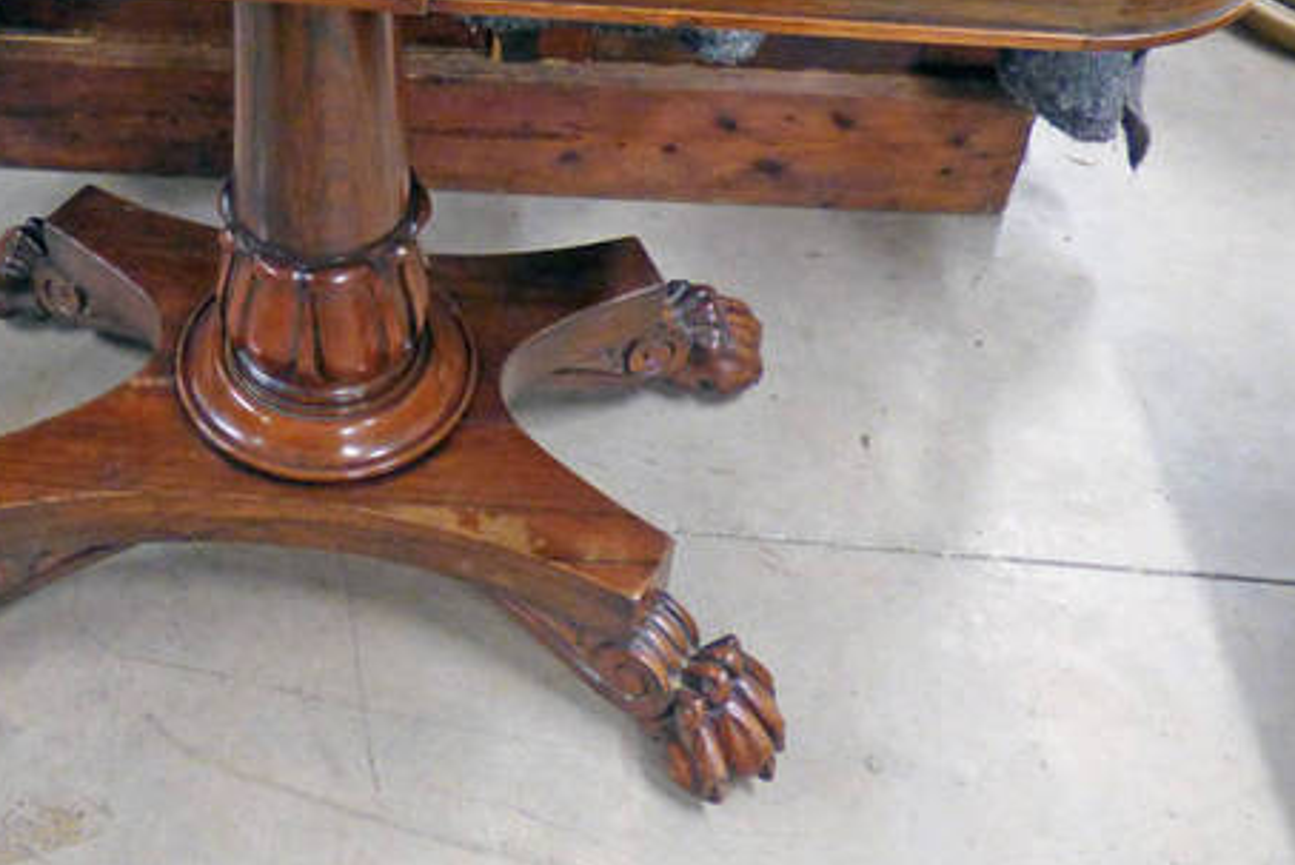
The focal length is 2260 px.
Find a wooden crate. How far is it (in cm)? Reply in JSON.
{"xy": [517, 104], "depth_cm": 169.6}
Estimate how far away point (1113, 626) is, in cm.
141.4
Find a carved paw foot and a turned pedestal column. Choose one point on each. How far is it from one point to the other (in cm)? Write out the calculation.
Carved paw foot: at (677, 689), depth ≈ 132.4 cm
Turned pedestal column: at (320, 266), depth ≈ 134.2 cm
Gap across the image ≈ 32.3 cm
Depth gap = 134.2 - 132.4 = 1.8 cm
Distance = √(gap across the image² + depth gap²) = √(32.3² + 1.8²) = 32.4 cm
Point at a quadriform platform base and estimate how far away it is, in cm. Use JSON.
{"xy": [366, 498], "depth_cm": 137.2}
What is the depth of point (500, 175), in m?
1.741
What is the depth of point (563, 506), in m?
1.364
